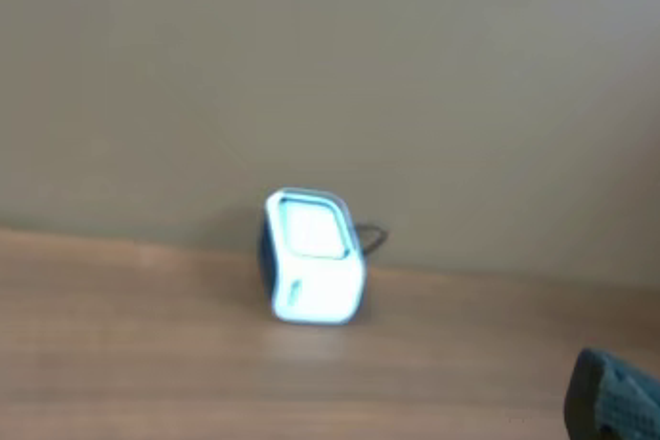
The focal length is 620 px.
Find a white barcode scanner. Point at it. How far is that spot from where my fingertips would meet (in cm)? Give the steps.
Where the fingertips would meet: pixel (250, 382), depth ~ 9.5 cm
White barcode scanner: pixel (314, 268), depth ~ 60.8 cm
Ahead = object depth - fingertip depth = 60.8 - 9.5 = 51.3 cm
Right of the fingertips ~ 5.7 cm
Down from the fingertips ~ 7.0 cm
Straight-line distance = sqrt(ahead**2 + right**2 + down**2) = sqrt(51.3**2 + 5.7**2 + 7.0**2) = 52.1 cm
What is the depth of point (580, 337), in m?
0.724
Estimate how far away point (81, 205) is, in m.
0.681
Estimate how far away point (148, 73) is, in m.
0.634
